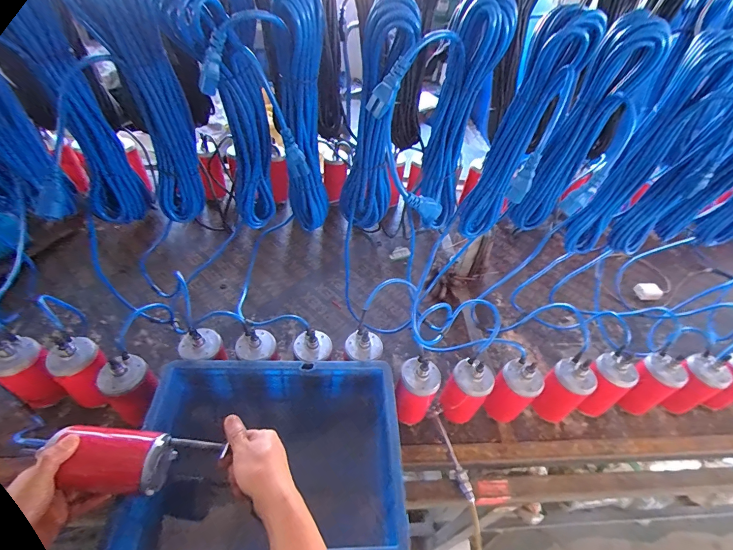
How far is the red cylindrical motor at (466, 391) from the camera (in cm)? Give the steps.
Endpoints: (483, 363), (446, 419)
Actual size ~ 13.4 cm
Apparent size = sqrt((483 - 446)**2 + (419 - 363)**2) = 67 px
Focal length ~ 360 px
Distance = focal length * actual size / apparent size = 360 * 13.4 / 67 = 72.0 cm
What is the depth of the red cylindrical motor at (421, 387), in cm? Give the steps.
Endpoints: (424, 358), (408, 426)
Actual size ~ 13.7 cm
Apparent size = sqrt((424 - 408)**2 + (426 - 358)**2) = 70 px
Distance = focal length * actual size / apparent size = 360 * 13.7 / 70 = 70.5 cm
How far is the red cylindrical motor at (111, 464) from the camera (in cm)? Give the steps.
Endpoints: (46, 446), (176, 454)
Actual size ~ 17.1 cm
Apparent size = sqrt((176 - 46)**2 + (454 - 446)**2) = 130 px
Distance = focal length * actual size / apparent size = 360 * 17.1 / 130 = 47.4 cm
